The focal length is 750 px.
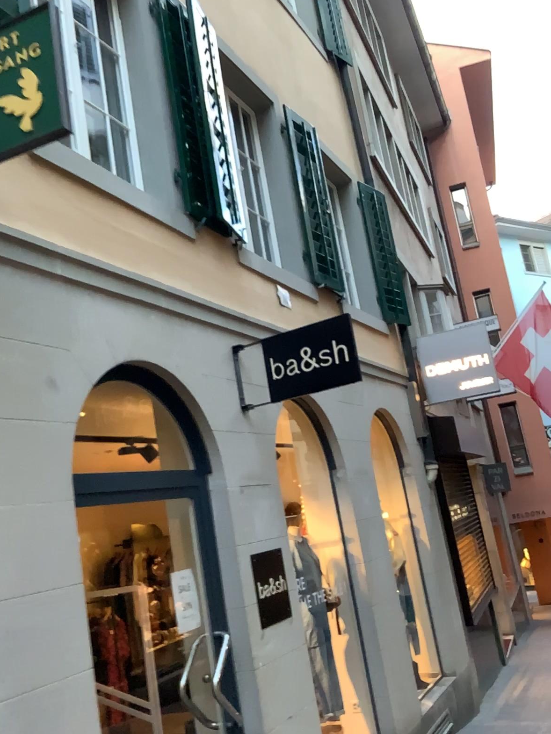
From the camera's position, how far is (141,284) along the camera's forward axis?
383 cm

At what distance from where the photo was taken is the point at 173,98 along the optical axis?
4.76 meters

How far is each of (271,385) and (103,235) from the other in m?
1.40

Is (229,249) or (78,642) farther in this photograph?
(229,249)

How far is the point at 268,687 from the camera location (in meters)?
4.06

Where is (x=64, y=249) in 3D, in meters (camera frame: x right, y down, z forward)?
(-0.93, -0.52, 3.31)

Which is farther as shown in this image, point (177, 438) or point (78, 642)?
point (177, 438)

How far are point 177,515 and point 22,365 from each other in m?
1.66

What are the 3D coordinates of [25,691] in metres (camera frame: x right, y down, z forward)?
(-0.85, 1.11, 2.58)

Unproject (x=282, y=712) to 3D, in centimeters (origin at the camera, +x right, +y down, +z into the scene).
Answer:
(4, 186, 405)

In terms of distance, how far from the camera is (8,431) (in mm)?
2788

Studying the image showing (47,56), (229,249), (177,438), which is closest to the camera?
(47,56)

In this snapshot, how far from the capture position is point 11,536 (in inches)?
105

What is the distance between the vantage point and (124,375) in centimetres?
371

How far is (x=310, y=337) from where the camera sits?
4.60 meters

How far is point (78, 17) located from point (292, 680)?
13.2 ft

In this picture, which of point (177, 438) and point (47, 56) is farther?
point (177, 438)

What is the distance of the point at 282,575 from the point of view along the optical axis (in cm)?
444

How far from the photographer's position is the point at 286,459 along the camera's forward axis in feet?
16.2

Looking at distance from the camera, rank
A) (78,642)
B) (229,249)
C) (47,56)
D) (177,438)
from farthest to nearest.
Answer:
(229,249) > (177,438) > (78,642) > (47,56)

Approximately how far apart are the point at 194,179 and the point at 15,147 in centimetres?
231

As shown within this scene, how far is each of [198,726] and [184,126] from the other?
356cm

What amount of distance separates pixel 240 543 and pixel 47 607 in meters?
1.59
